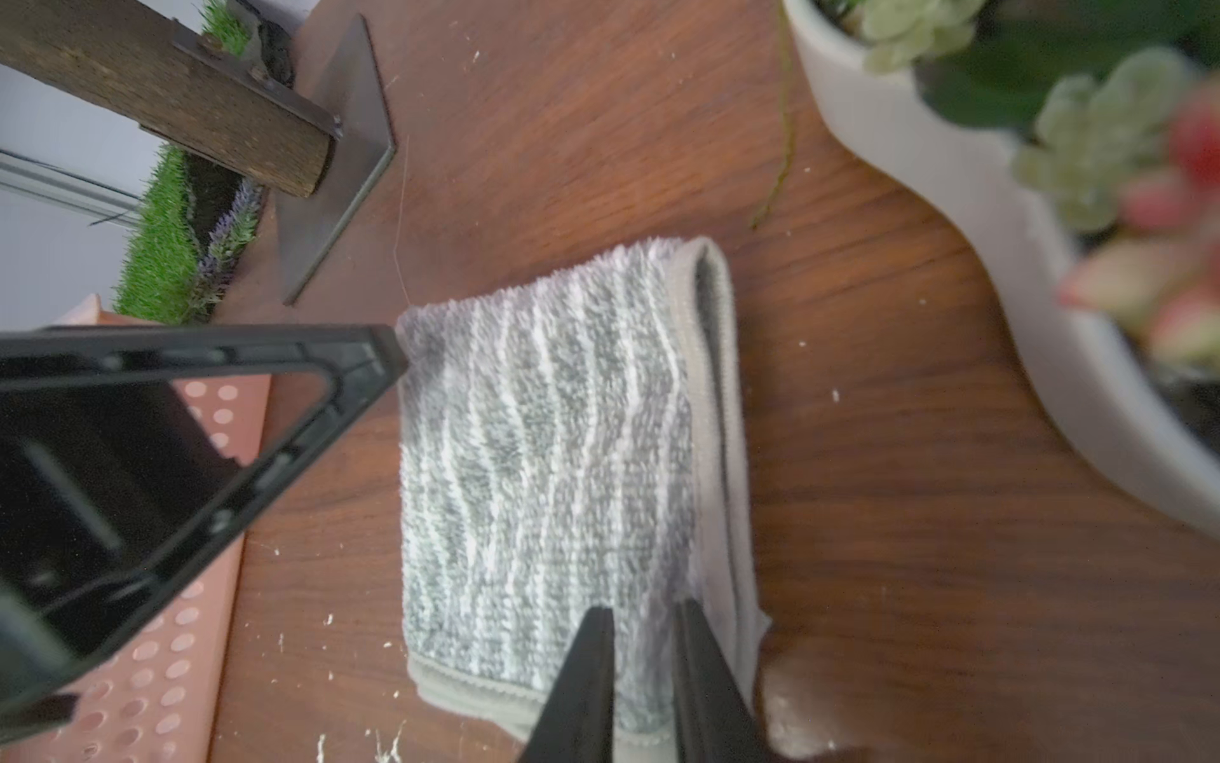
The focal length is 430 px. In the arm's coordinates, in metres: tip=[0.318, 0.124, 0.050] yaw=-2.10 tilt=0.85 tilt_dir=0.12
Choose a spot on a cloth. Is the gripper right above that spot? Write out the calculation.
Cloth: at (578, 496)
Spot straight below the gripper: (643, 618)
Gap right in the picture ≈ -0.021 m
Gap up in the picture ≈ 0.025 m
Picture right, in the arm's axes = (cos(yaw), sin(yaw)) = (cos(-2.10), sin(-2.10)) = (-0.505, -0.863)
Picture up, in the arm's axes = (-sin(yaw), cos(yaw)) = (0.863, -0.505)
Move = gap right · picture right + gap up · picture up = -0.021 · (-0.505, -0.863) + 0.025 · (0.863, -0.505) = (0.032, 0.005) m
Goal = tip + move = (0.318, 0.124) + (0.032, 0.005) = (0.350, 0.129) m
Length of the move = √(0.032² + 0.005²) = 0.032 m
Lined up (within 0.02 m)? 0.032 ≥ 0.02, so no
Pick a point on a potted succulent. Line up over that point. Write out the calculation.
Potted succulent: at (1039, 112)
Spot straight below the gripper: (643, 618)
Gap right in the picture ≈ 0.075 m
Gap up in the picture ≈ 0.076 m
Picture right, in the arm's axes = (cos(yaw), sin(yaw)) = (cos(-2.10), sin(-2.10)) = (-0.505, -0.863)
Picture up, in the arm's axes = (-sin(yaw), cos(yaw)) = (0.863, -0.505)
Move = gap right · picture right + gap up · picture up = 0.075 · (-0.505, -0.863) + 0.076 · (0.863, -0.505) = (0.028, -0.103) m
Goal = tip + move = (0.318, 0.124) + (0.028, -0.103) = (0.346, 0.021) m
Length of the move = √(0.028² + (-0.103)²) = 0.107 m
Lined up already (within 0.02 m)? 0.107 ≥ 0.02, so no
